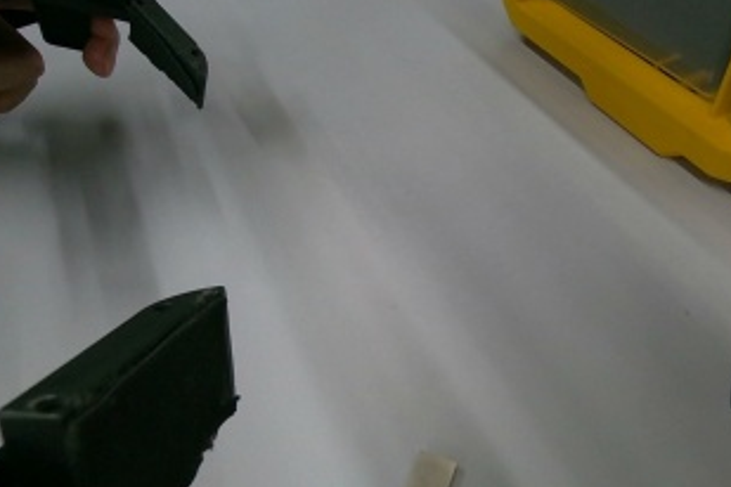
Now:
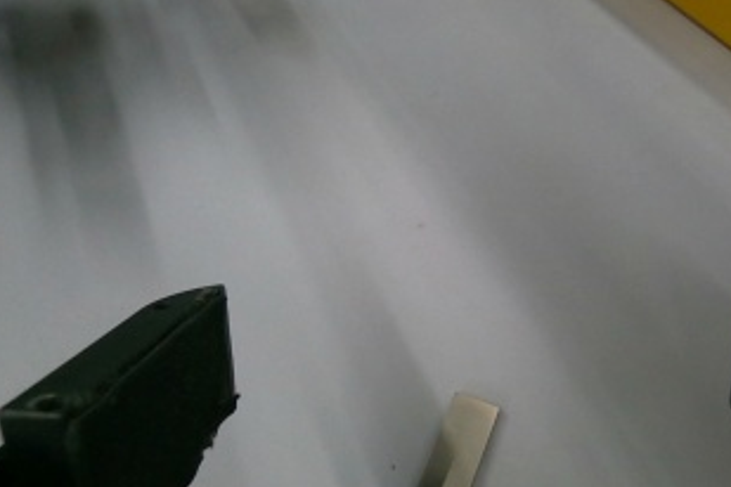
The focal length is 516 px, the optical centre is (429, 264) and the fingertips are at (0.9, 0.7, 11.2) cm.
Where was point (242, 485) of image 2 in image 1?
out of view
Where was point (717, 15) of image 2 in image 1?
[640, 125]
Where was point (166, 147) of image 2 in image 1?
[178, 237]
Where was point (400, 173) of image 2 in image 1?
[377, 260]
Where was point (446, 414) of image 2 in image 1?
[412, 469]
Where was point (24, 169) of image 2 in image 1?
[55, 254]
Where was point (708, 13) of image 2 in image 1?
[633, 122]
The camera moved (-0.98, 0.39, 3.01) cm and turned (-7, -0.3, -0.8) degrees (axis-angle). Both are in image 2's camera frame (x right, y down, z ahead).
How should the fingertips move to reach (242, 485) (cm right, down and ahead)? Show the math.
Match in image 1: out of view, so can't triangulate
Depth by eye ≈ 13.2 cm
Right of the camera = (x - centre x) · depth / focal length = (242 - 429) · 13.2 / 516 = -4.8 cm
Down from the camera = (y - centre y) · depth / focal length = (485 - 264) · 13.2 / 516 = 5.7 cm
From the fingertips = (right, down, depth) - fingertips = (-4.8, 5.7, 13.2) - (0.9, 0.7, 11.2) = (-5.7, 5.0, 2.0) cm
Between the fingers? no
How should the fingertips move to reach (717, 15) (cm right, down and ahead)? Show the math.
Match in image 1: (640, 125)
Lens distortion: small
Corrected for the turn = (640, 125) rotated by (7, 0.3, 0.8) degrees = (654, 58)
Disparity in x = 654 - 717 = -63 px
Pixels from centre = 654 - 429 = 225 px
Depth = (focal length · move right - pixels from centre · move ahead) / disparity = (516 · (-0.98) - 225 · 3.01) / (-63) = (-505.68 - 677.25) / (-63) = -1182.93 / (-63) = 18.8 cm
Right of the camera ≈ 10.7 cm
Down from the camera ≈ -9.1 cm
From the fingertips = (right, down, depth) - fingertips = (10.7, -9.1, 18.8) - (0.9, 0.7, 11.2) = (9.8, -9.8, 7.6) cm
Between the fingers? no
